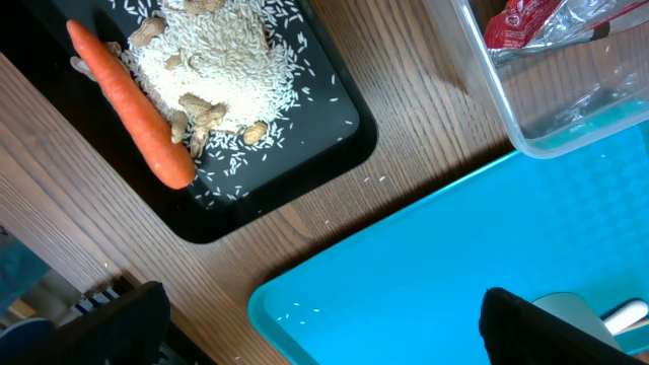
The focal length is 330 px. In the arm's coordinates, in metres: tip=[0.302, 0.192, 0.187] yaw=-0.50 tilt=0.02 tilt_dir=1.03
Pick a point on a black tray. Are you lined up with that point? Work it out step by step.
Black tray: pixel (335, 121)
Spot straight below the gripper: (325, 123)
Offset right in the picture: about 0.008 m
Offset up in the picture: about 0.002 m
Picture right, in the arm's axes = (cos(yaw), sin(yaw)) = (cos(-0.50), sin(-0.50)) = (0.878, -0.479)
Picture up, in the arm's axes = (-sin(yaw), cos(yaw)) = (0.479, 0.878)
Move = offset right * picture right + offset up * picture up = 0.008 * (0.878, -0.479) + 0.002 * (0.479, 0.878) = (0.008, -0.002) m
Target = tip + move = (0.302, 0.192) + (0.008, -0.002) = (0.310, 0.190) m
Length of the move = sqrt(0.008^2 + (-0.002)^2) = 0.008 m
Lined up (within 0.02 m)? 0.008 < 0.02, so yes
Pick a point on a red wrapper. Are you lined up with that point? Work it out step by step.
Red wrapper: pixel (522, 20)
Spot straight below the gripper: (325, 123)
Offset right in the picture: about 0.118 m
Offset up in the picture: about 0.077 m
Picture right, in the arm's axes = (cos(yaw), sin(yaw)) = (cos(-0.50), sin(-0.50)) = (0.878, -0.479)
Picture up, in the arm's axes = (-sin(yaw), cos(yaw)) = (0.479, 0.878)
Move = offset right * picture right + offset up * picture up = 0.118 * (0.878, -0.479) + 0.077 * (0.479, 0.878) = (0.140, 0.011) m
Target = tip + move = (0.302, 0.192) + (0.140, 0.011) = (0.442, 0.203) m
Length of the move = sqrt(0.140^2 + 0.011^2) = 0.140 m
Lined up (within 0.02 m)? 0.140 >= 0.02, so no
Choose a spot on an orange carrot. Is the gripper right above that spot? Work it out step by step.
Orange carrot: pixel (133, 106)
Spot straight below the gripper: (325, 123)
Offset right in the picture: about -0.142 m
Offset up in the picture: about 0.017 m
Picture right, in the arm's axes = (cos(yaw), sin(yaw)) = (cos(-0.50), sin(-0.50)) = (0.878, -0.479)
Picture up, in the arm's axes = (-sin(yaw), cos(yaw)) = (0.479, 0.878)
Move = offset right * picture right + offset up * picture up = -0.142 * (0.878, -0.479) + 0.017 * (0.479, 0.878) = (-0.117, 0.083) m
Target = tip + move = (0.302, 0.192) + (-0.117, 0.083) = (0.185, 0.275) m
Length of the move = sqrt((-0.117)^2 + 0.083^2) = 0.143 m
Lined up (within 0.02 m)? 0.143 >= 0.02, so no
